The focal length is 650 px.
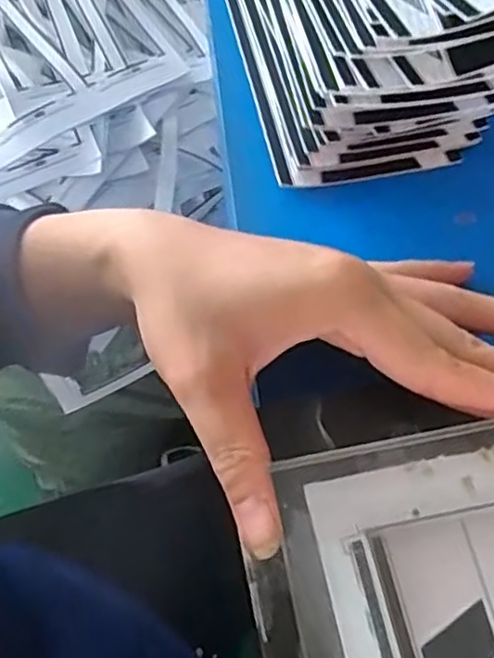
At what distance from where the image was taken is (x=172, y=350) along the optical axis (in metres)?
0.225

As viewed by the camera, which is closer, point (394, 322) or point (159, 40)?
point (394, 322)

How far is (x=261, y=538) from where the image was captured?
0.675ft

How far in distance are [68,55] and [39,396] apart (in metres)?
0.437

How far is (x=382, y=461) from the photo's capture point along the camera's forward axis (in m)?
0.226

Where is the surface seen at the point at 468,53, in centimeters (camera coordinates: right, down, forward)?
(9.6, -12.0, 27.4)

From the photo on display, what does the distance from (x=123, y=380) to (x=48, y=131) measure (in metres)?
0.310

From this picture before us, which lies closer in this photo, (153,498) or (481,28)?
(481,28)

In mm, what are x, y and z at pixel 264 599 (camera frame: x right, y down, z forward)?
(5, 85, 219)

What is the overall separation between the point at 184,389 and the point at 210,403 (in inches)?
0.40

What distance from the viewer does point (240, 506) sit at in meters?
0.211

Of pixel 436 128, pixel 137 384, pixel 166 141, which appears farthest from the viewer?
pixel 137 384

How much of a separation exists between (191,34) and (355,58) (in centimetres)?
52.2

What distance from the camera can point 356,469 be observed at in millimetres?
225

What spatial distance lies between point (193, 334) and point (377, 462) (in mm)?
76

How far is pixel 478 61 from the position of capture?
27.1 centimetres

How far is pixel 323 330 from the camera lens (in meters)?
0.220

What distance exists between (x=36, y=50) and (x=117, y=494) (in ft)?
1.455

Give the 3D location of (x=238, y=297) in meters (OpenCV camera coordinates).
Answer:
(-0.003, -0.012, 0.223)

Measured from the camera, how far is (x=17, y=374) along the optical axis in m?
0.831

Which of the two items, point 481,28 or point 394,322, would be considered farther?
point 481,28

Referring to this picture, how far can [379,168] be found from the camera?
319 millimetres

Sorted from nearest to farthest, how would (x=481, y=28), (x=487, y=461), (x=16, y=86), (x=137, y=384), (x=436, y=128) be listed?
(x=487, y=461)
(x=481, y=28)
(x=436, y=128)
(x=16, y=86)
(x=137, y=384)
